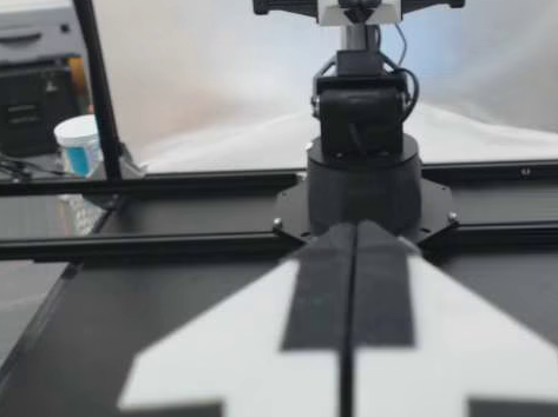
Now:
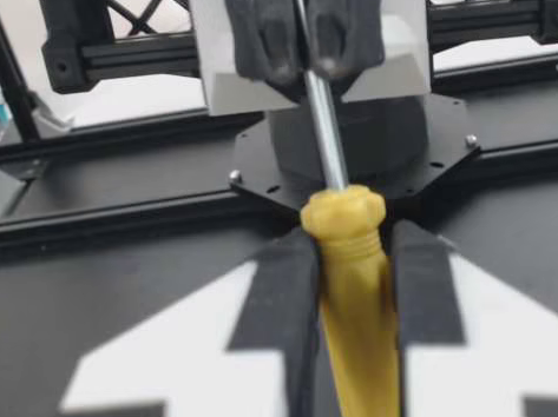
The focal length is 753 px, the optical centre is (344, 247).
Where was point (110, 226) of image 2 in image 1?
[180, 248]
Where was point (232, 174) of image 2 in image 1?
[276, 221]
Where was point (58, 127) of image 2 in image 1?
[136, 172]
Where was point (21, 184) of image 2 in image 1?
[104, 212]
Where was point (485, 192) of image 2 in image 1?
[458, 254]
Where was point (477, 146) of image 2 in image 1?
[455, 221]
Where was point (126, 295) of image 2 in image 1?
[194, 295]
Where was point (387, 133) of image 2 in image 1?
[392, 204]
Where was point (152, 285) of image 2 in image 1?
[213, 291]
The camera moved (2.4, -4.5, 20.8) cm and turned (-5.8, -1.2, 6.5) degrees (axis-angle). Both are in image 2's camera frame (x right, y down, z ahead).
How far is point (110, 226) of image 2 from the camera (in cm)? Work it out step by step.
Same point in image 1: (180, 248)
Lens distortion: small
Corrected for the turn = (180, 248) rotated by (5.8, 1.2, -6.5) degrees = (193, 190)
Parallax in x = 193 − 110 = 83 px
Pixels from centre = 193 − 344 = -151 px
Depth = (focal length × move right − pixels from centre × move ahead) ÷ parallax = (753 × 2.4 − (-151) × 20.8) ÷ 83 = (1807.2 − (-3140.8)) ÷ 83 = 4948 ÷ 83 = 59.6 cm
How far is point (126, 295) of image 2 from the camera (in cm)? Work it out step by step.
Same point in image 1: (194, 295)
Lens distortion: small
Corrected for the turn = (194, 295) rotated by (5.8, 1.2, -6.5) degrees = (213, 234)
Parallax in x = 213 − 126 = 87 px
Pixels from centre = 213 − 344 = -131 px
Depth = (focal length × move right − pixels from centre × move ahead) ÷ parallax = (753 × 2.4 − (-131) × 20.8) ÷ 87 = (1807.2 − (-2724.8)) ÷ 87 = 4532 ÷ 87 = 52.1 cm
